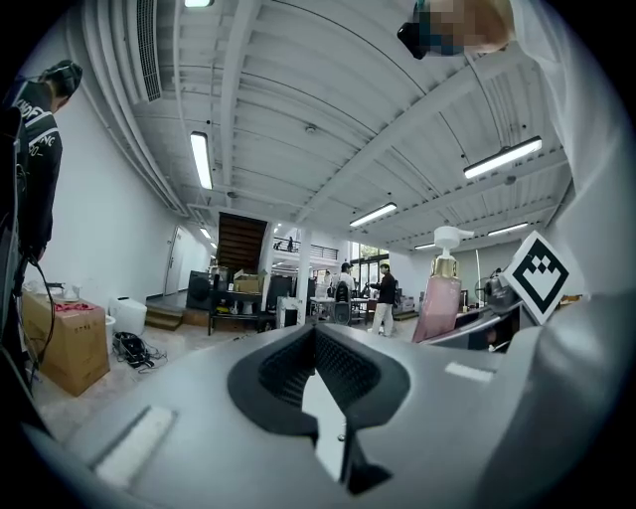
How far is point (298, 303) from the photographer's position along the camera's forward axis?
2970 millimetres

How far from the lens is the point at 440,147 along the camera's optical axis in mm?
1317

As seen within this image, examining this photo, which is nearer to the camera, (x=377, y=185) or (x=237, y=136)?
(x=237, y=136)

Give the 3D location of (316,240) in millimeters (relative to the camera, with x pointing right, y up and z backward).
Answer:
(-34, 472, -5504)

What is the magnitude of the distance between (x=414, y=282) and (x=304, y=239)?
15.595ft

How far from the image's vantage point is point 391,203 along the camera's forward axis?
2.29 metres

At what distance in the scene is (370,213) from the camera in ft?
8.70

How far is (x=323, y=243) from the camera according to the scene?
5.60 metres

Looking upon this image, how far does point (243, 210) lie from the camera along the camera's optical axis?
127.36 inches

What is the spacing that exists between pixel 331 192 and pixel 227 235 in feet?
10.19

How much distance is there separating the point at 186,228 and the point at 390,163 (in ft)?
17.98

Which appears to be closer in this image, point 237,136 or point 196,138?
point 196,138

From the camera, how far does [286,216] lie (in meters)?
3.58

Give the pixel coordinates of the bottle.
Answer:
[439,291]

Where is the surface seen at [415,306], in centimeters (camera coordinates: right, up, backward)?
(390.3, -214.0, -515.1)

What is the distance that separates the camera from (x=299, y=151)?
1.74 metres

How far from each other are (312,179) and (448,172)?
84.61 inches
